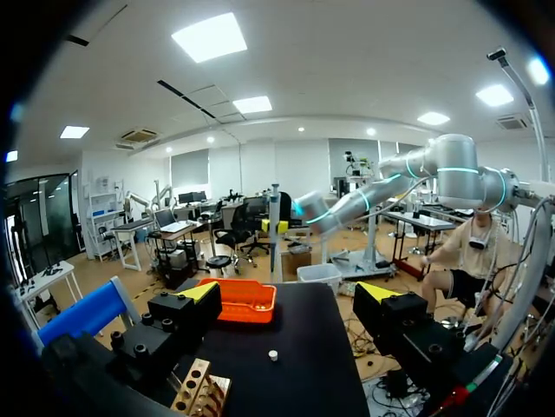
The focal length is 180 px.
Between the spot at pixel (231, 212) and the spot at pixel (381, 102), which is nearer the lens? It looks like the spot at pixel (381, 102) is nearer.
What depth would a depth sensor at the camera report for the spot at pixel (305, 201) in centimeters? Roughly 68 centimeters from the viewpoint.
how far the spot at pixel (209, 331) from the spot at pixel (336, 115)
[centimeters] They're about 402 centimeters apart.
